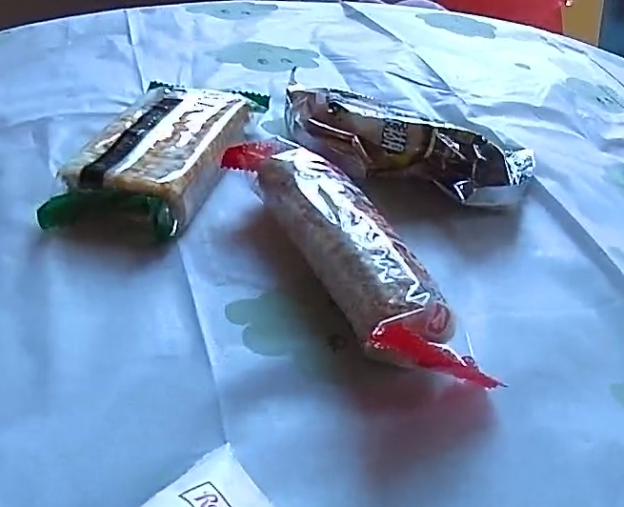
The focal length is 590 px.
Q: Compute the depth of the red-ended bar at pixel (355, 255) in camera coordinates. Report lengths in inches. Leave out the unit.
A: 6.6
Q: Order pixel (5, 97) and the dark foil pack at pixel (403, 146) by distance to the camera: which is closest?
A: dark foil pack at pixel (403, 146)
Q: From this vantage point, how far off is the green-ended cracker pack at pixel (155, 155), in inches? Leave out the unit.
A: 8.3
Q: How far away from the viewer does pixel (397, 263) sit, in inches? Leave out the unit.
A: 6.5
